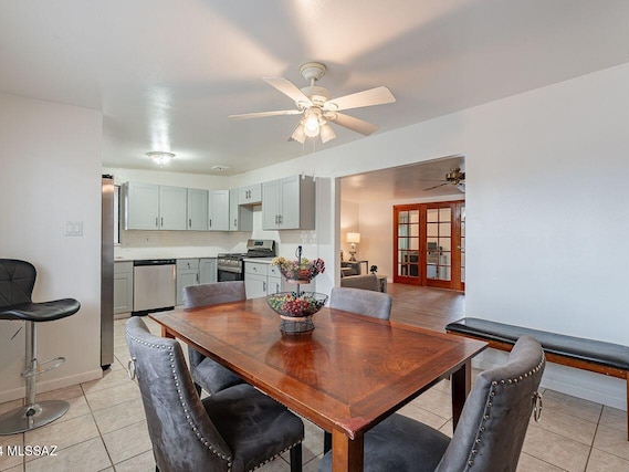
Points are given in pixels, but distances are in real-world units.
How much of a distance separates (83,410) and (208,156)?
135 inches

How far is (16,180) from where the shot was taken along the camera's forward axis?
266cm

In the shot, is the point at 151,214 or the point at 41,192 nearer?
the point at 41,192

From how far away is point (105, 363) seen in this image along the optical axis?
307 cm

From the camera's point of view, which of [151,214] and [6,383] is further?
[151,214]

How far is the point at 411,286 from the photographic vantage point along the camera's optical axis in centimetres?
826

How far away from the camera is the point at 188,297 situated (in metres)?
2.25

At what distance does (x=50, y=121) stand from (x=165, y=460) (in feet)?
9.74

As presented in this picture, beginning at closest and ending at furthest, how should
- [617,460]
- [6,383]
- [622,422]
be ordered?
1. [617,460]
2. [622,422]
3. [6,383]

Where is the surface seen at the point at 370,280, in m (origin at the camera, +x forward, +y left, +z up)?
(5.58, -0.96, -0.76)

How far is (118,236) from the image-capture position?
5.41 m

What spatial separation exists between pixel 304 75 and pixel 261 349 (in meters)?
1.81

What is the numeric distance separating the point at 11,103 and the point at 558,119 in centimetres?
436

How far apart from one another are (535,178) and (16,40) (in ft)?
12.2

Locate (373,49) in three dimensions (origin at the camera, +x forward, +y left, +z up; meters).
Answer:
(2.02, -0.36, 1.15)

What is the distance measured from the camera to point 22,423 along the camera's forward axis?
2176mm

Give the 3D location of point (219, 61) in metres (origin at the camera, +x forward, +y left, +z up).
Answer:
(2.18, 0.63, 1.16)

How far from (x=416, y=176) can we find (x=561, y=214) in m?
3.35

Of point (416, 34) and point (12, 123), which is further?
point (12, 123)

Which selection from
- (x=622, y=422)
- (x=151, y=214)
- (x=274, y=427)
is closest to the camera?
(x=274, y=427)

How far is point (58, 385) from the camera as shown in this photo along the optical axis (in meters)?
2.76

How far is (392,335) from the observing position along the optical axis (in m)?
1.63

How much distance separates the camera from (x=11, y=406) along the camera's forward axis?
250cm
